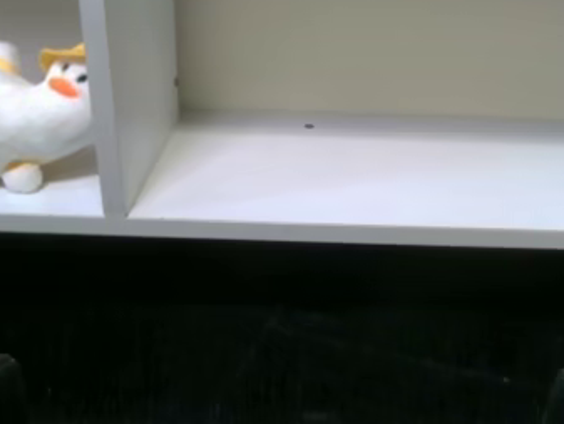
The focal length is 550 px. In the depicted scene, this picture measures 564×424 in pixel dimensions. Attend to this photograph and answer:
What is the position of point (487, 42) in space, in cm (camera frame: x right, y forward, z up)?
(17.6, 46.3, 14.5)

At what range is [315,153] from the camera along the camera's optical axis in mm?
409

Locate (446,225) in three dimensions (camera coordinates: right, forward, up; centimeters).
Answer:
(9.5, 31.6, -0.8)

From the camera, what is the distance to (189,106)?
49.5cm

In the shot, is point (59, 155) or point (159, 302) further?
point (159, 302)

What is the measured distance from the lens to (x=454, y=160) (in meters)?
0.406

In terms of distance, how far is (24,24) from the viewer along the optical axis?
0.454 meters

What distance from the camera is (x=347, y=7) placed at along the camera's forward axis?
45.2 centimetres

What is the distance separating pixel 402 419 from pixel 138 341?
169mm

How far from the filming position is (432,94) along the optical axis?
48.7cm

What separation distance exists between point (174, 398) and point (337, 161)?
19.3 cm

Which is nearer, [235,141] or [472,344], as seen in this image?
[472,344]

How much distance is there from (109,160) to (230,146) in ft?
0.427

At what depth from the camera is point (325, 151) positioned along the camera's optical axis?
41.3 centimetres

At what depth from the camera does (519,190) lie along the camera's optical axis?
0.363 metres

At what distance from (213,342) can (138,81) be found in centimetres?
17.0

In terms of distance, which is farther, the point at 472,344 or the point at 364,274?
the point at 364,274

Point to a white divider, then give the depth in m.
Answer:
[126,47], 0.308 m
